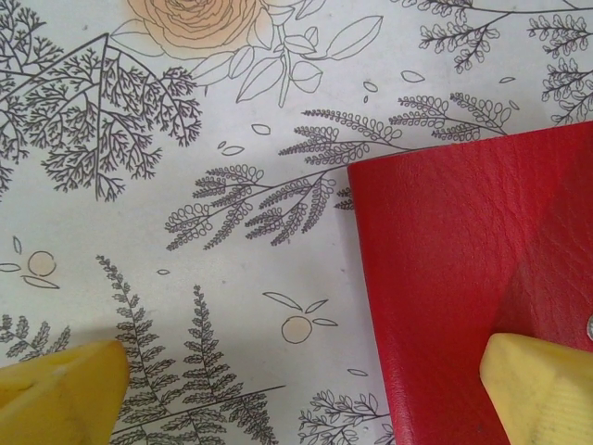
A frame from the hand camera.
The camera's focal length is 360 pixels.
Not the pixel distance, the real one: how far is the card holder at pixel x=463, y=260 from the surface at x=270, y=166? Measure in centimeters. Reply in plain English.

5.8 cm

Where along the depth axis is the card holder at pixel x=463, y=260, counting from the camera? Measure in centimeters. Reply in plain English.

The depth is 9.2 cm.

I need the actual distance from the surface at x=572, y=280 to the surface at x=205, y=406, not the on-screen one. Measure in centimeters. Reply in plain English.

approx 10.4 cm

